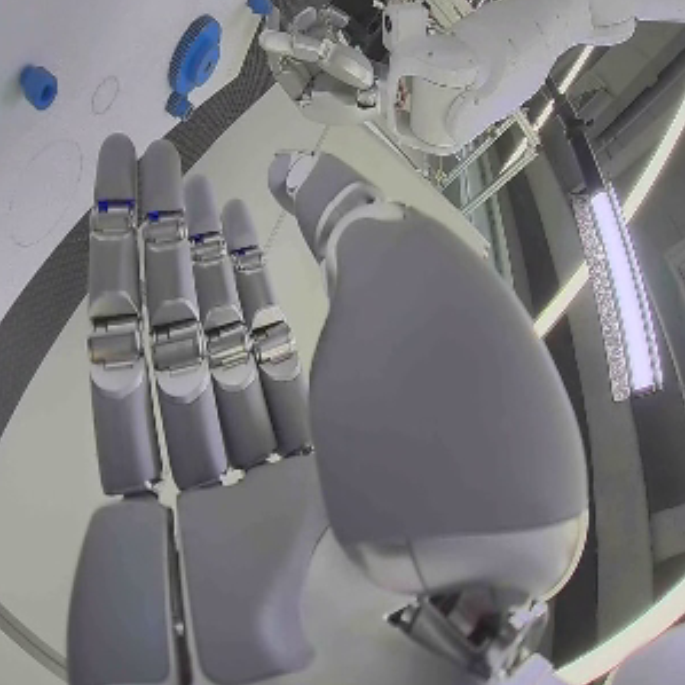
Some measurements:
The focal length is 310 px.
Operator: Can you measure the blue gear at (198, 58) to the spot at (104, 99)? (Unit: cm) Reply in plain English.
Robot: Roughly 10.0 cm in a straight line.
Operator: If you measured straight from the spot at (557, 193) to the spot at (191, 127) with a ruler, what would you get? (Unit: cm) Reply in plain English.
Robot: Approximately 265.1 cm.
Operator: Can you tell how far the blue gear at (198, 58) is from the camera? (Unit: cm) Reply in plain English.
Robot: Maybe 20.0 cm.
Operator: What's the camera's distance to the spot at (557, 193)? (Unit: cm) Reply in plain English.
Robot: Approximately 200.4 cm.
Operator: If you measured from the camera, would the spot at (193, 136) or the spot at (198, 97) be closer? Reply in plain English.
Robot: Going with the spot at (198, 97).
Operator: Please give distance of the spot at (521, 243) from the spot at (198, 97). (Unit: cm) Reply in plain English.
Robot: Looks like 256.6 cm.
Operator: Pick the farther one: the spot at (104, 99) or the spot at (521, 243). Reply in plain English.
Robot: The farther one is the spot at (521, 243).
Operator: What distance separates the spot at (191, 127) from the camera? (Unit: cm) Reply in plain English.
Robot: 34.3 cm from the camera.
